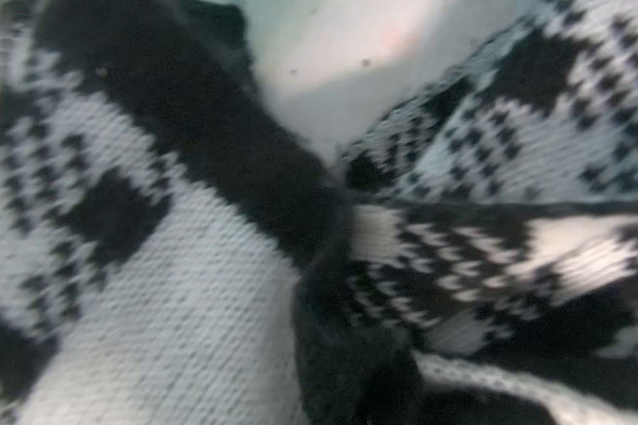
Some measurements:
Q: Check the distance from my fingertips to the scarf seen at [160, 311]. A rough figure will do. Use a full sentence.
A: The gap between the jaw tips and the scarf seen at [160, 311] is about 2 inches.
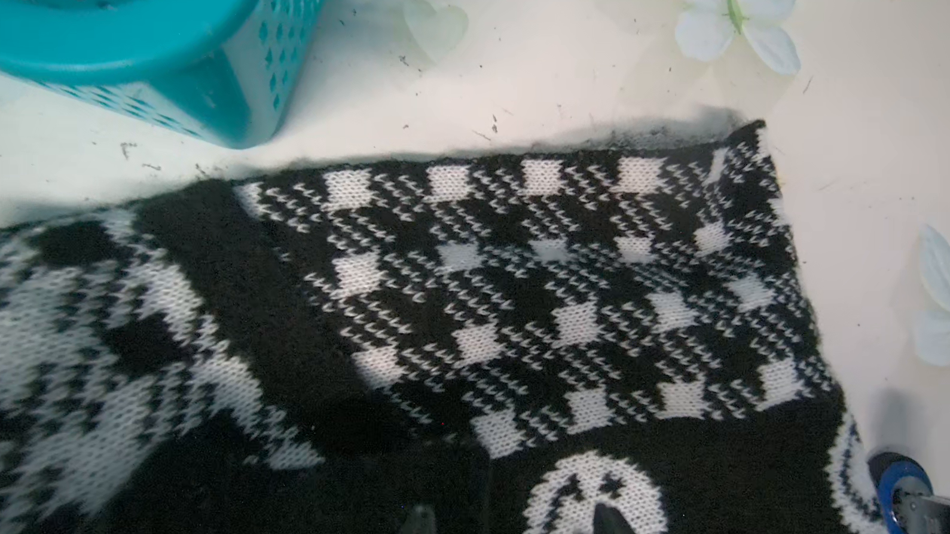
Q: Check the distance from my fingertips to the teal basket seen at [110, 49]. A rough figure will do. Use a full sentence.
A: The gap between the jaw tips and the teal basket seen at [110, 49] is about 5 inches.
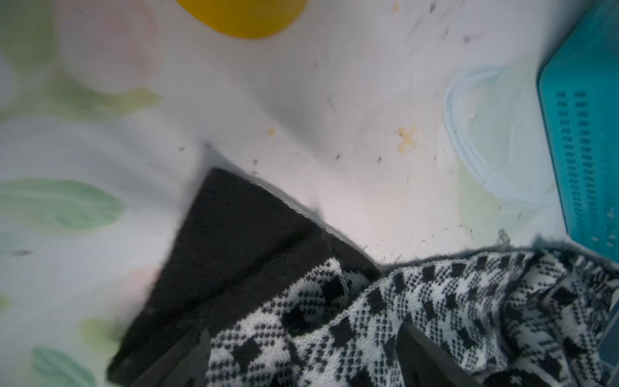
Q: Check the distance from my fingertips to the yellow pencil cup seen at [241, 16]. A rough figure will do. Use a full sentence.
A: The gap between the jaw tips and the yellow pencil cup seen at [241, 16] is about 6 inches.
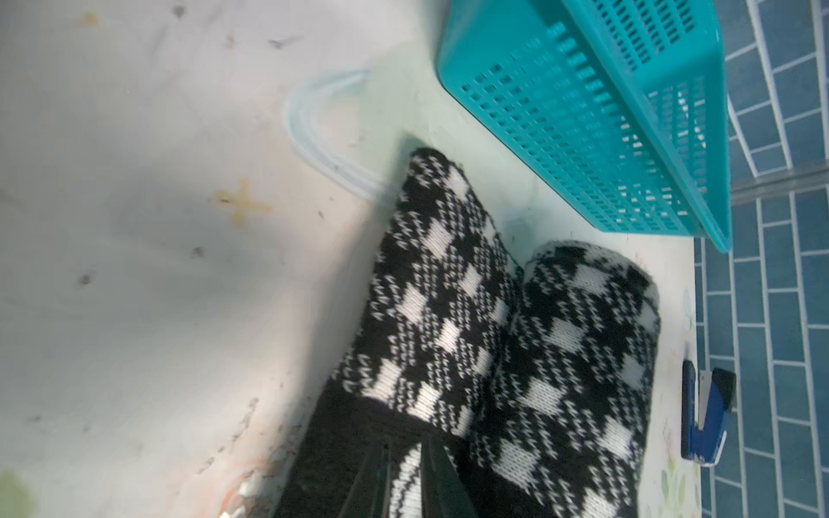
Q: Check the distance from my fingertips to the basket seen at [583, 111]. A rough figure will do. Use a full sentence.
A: The gap between the jaw tips and the basket seen at [583, 111] is about 8 inches.
